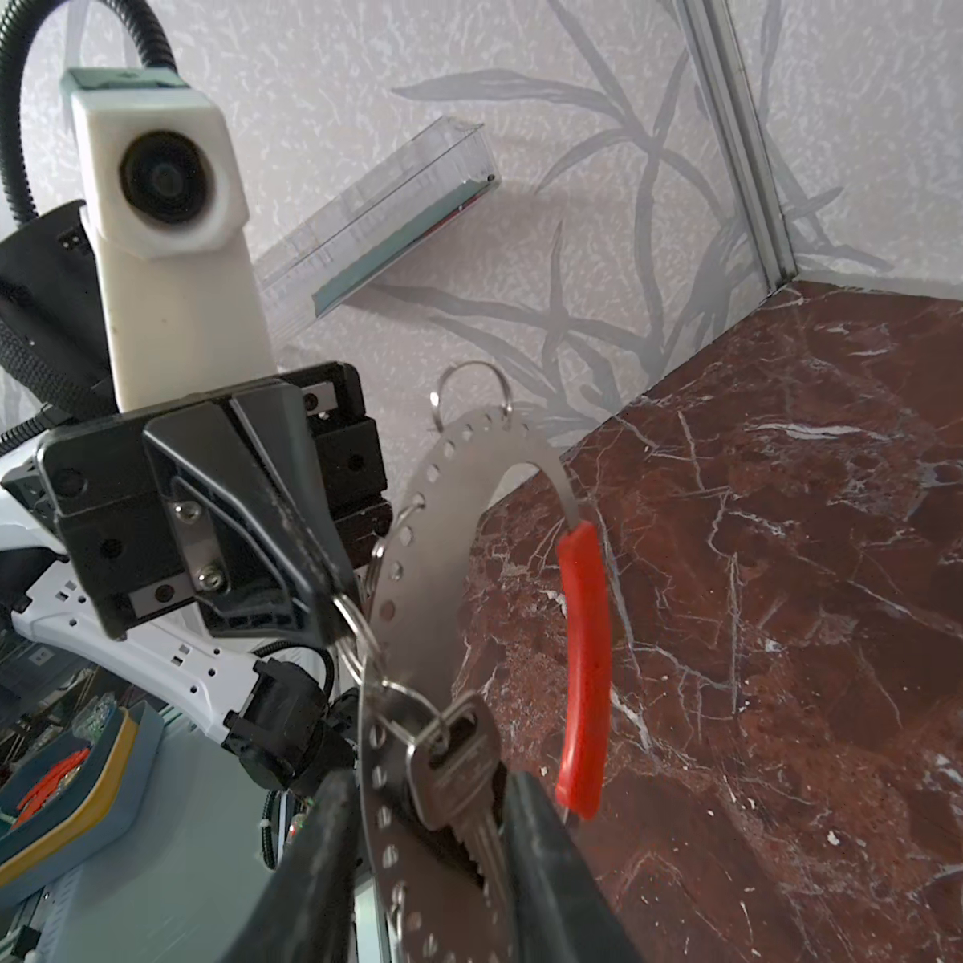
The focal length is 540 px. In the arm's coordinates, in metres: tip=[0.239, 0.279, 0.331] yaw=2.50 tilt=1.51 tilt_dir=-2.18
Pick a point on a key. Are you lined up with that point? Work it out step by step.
Key: pixel (451, 777)
Spot straight below the gripper: (441, 820)
Error right in the image ≈ 0.001 m
Error up in the image ≈ 0.008 m
Image right, in the arm's axes = (cos(yaw), sin(yaw)) = (cos(2.50), sin(2.50)) = (-0.801, 0.598)
Image up, in the arm's axes = (-sin(yaw), cos(yaw)) = (-0.598, -0.801)
Move = error right × image right + error up × image up = 0.001 × (-0.801, 0.598) + 0.008 × (-0.598, -0.801) = (-0.006, -0.006) m
Target = tip + move = (0.239, 0.279) + (-0.006, -0.006) = (0.233, 0.273) m
Length of the move = √((-0.006)² + (-0.006)²) = 0.008 m
Lined up (within 0.02 m)? 0.008 < 0.02, so yes
